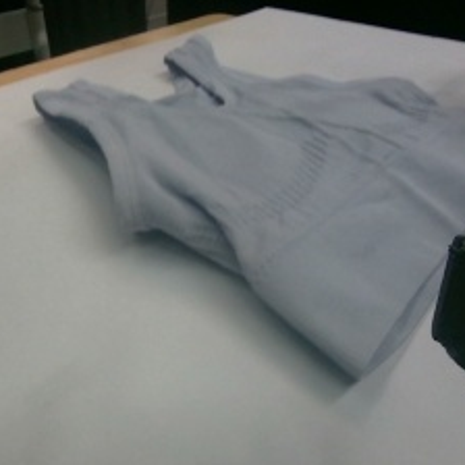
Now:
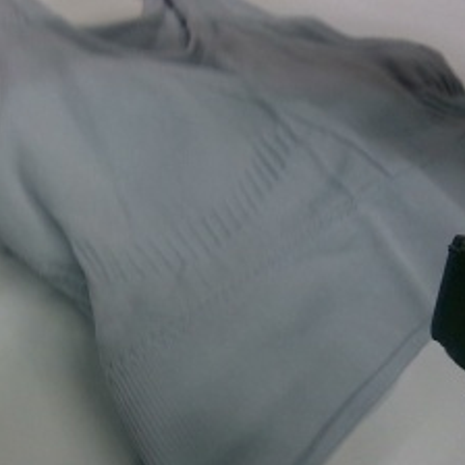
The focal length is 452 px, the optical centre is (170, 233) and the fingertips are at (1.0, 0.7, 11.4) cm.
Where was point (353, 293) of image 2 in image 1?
[400, 224]
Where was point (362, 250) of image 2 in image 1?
[397, 196]
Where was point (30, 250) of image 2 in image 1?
[176, 219]
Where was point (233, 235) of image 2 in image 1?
[306, 196]
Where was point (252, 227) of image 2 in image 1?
[317, 190]
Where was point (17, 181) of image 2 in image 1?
[154, 181]
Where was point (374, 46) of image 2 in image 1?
[360, 85]
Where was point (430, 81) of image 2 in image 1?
[409, 100]
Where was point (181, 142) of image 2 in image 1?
[251, 149]
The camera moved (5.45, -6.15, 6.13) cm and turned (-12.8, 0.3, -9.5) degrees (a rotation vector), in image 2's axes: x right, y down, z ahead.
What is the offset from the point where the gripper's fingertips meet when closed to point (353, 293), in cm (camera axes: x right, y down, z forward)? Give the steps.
In image 1: (400, 224)
Lens distortion: small
Without the rotation = (400, 224) rotated by (12.8, -0.3, 9.5) degrees = (408, 161)
Disparity in y = 161 - 293 = -132 px
Pixels from centre = 161 - 233 = -72 px
Depth = (focal length * move down - pixels from centre * move ahead) / disparity = (452 * (-6.15) - (-72) * 6.13) / (-132) = (-2779.8 - (-441.36)) / (-132) = -2338.44 / (-132) = 17.7 cm
Right of the camera = (x - centre x) * depth / focal length = (353 - 170) * 17.7 / 452 = 7.2 cm
Down from the camera = (y - centre y) * depth / focal length = (293 - 233) * 17.7 / 452 = 2.3 cm
Offset = (right, down, depth) - fingertips = (7.2, 2.3, 17.7) - (1.0, 0.7, 11.4) = (6.2, 1.6, 6.3) cm
Between the fingers? no
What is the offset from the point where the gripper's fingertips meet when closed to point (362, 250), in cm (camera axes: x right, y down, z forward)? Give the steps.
In image 1: (397, 196)
Lens distortion: small
Without the rotation = (397, 196) rotated by (12.8, -0.3, 9.5) degrees = (414, 131)
Disparity in y = 131 - 250 = -119 px
Pixels from centre = 131 - 233 = -102 px
Depth = (focal length * move down - pixels from centre * move ahead) / disparity = (452 * (-6.15) - (-102) * 6.13) / (-119) = (-2779.8 - (-625.26)) / (-119) = -2154.54 / (-119) = 18.1 cm
Right of the camera = (x - centre x) * depth / focal length = (362 - 170) * 18.1 / 452 = 7.7 cm
Down from the camera = (y - centre y) * depth / focal length = (250 - 233) * 18.1 / 452 = 0.7 cm
Offset = (right, down, depth) - fingertips = (7.7, 0.7, 18.1) - (1.0, 0.7, 11.4) = (6.7, 0.0, 6.7) cm
Between the fingers? no
